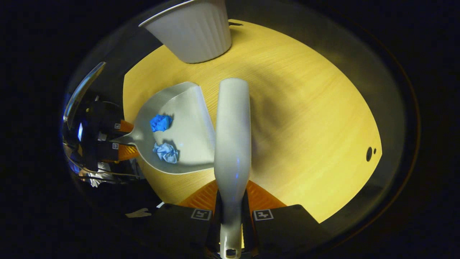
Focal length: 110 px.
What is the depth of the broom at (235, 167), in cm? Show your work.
Real size ≈ 3.0 cm
Endpoints: (214, 167), (250, 168)
Apparent size = sqrt((250 - 214)^2 + (168 - 167)^2) = 36 px
Depth = focal length * real size / apparent size = 110 * 3.0 / 36 = 9.2 cm
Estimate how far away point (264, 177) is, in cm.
16.8
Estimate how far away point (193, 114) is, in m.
0.203
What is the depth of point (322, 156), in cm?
14.9
